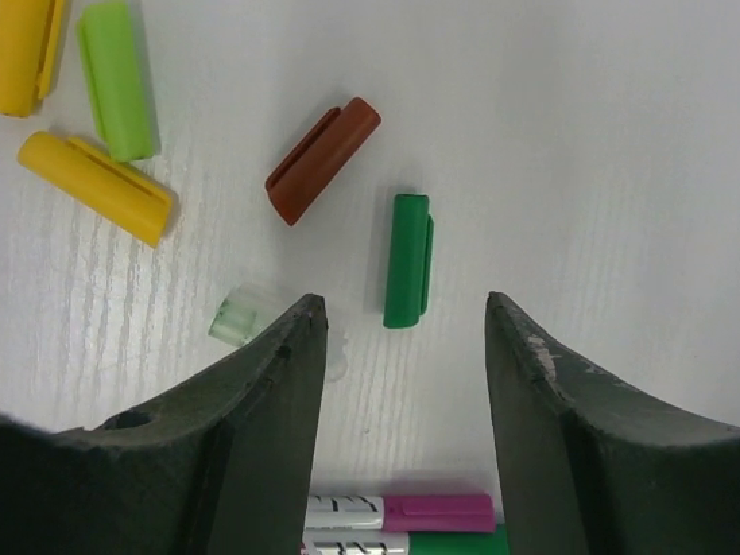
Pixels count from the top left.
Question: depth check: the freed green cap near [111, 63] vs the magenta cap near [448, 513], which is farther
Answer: The magenta cap.

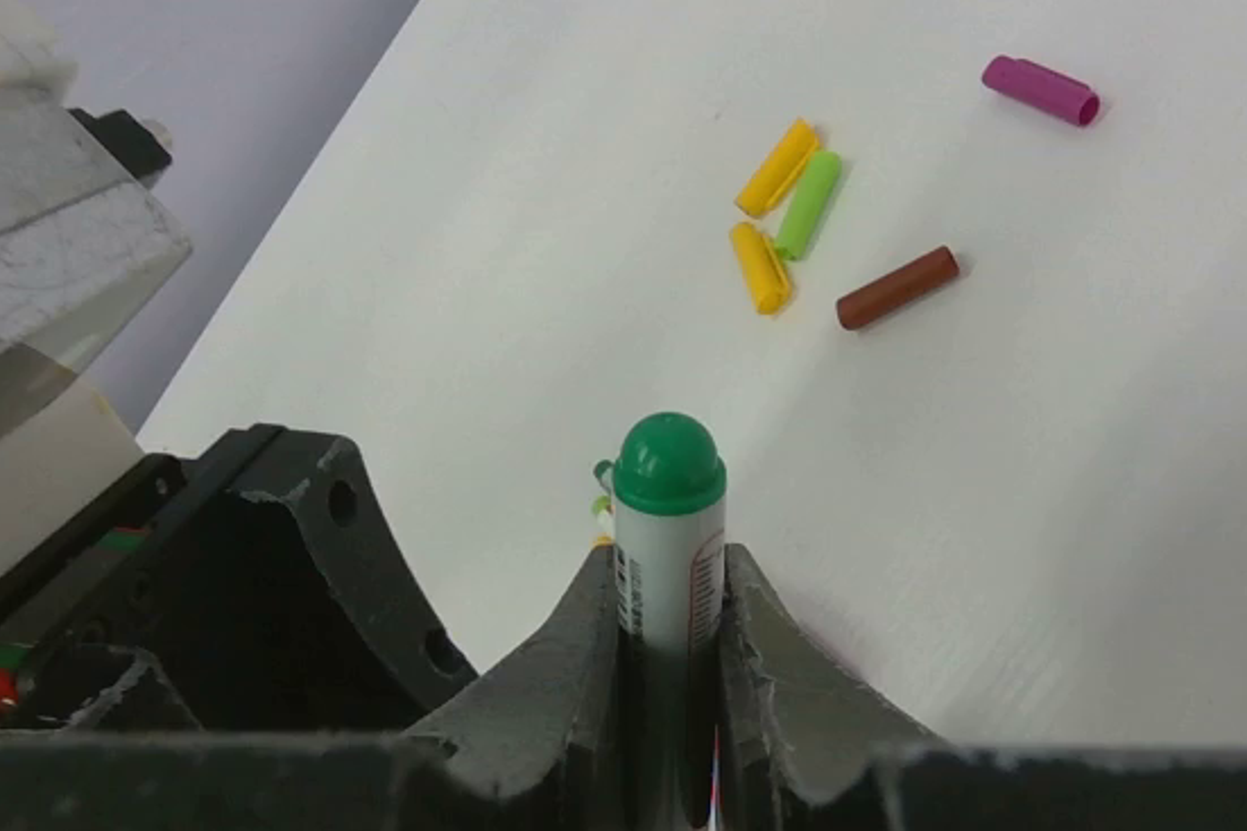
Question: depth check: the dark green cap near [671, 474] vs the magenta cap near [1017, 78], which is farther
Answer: The magenta cap.

